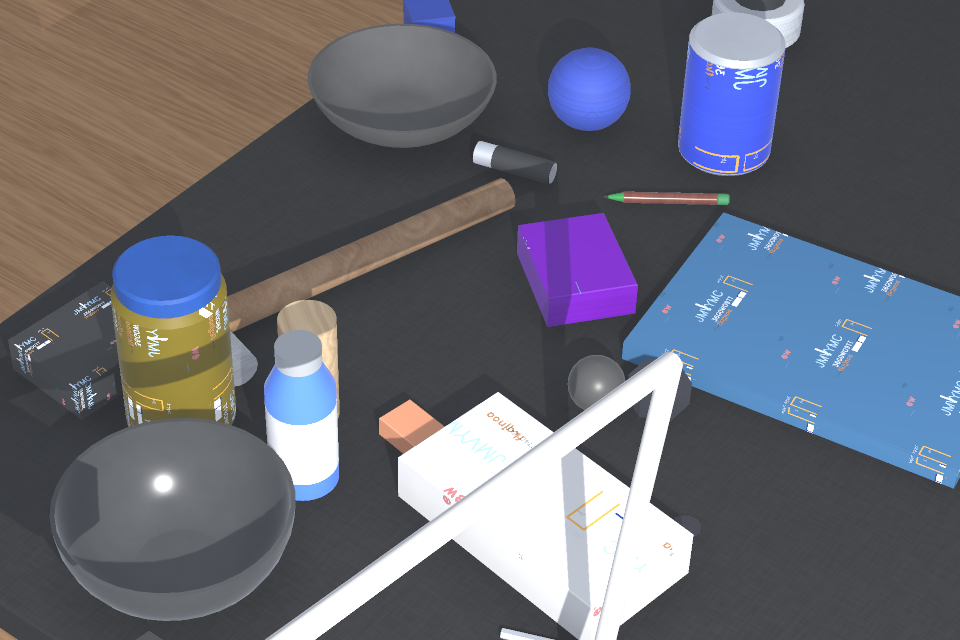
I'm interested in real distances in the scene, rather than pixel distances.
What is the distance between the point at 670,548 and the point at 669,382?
0.837ft

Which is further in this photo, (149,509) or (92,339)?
(92,339)

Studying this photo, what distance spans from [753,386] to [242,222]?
1.367 feet

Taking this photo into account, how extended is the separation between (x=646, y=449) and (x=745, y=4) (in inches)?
29.87

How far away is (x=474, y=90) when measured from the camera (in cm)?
167.6

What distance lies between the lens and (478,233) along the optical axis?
156.9 cm

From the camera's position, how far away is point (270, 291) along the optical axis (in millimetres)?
1478

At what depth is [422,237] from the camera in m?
1.537

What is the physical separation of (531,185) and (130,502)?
0.449 metres

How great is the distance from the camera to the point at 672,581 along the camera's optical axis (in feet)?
4.289

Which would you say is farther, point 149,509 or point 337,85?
point 337,85

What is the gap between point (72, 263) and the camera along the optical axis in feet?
8.613

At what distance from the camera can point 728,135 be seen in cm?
159.8

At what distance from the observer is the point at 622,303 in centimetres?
149.4

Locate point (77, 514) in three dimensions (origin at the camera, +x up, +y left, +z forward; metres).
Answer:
(-0.123, 0.254, 1.300)

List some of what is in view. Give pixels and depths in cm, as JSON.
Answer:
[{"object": "ball", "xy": [589, 89], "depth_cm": 162.2}, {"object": "hammer", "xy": [358, 262], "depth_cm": 151.1}]

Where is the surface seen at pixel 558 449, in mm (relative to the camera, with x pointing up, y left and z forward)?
(-61, -37, 970)

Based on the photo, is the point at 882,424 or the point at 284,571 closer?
the point at 284,571
